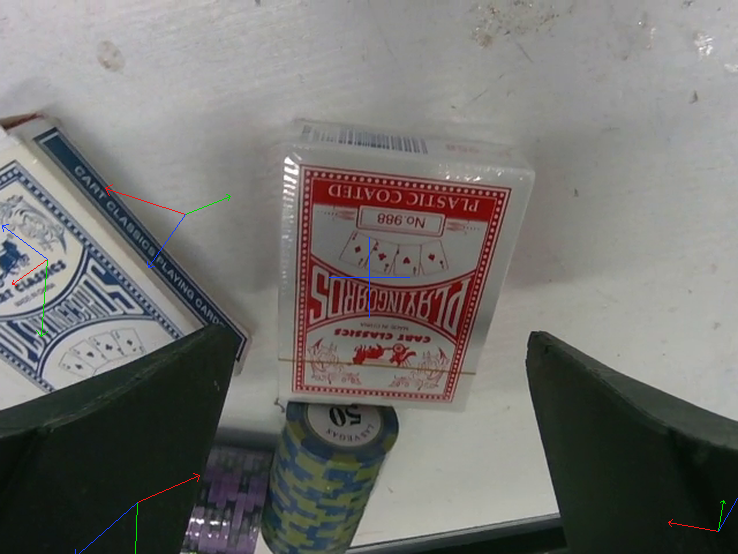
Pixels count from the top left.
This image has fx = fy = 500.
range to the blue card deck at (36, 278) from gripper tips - 9.8 centimetres
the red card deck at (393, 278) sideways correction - 0.5 centimetres right
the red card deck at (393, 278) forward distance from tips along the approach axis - 1.1 centimetres
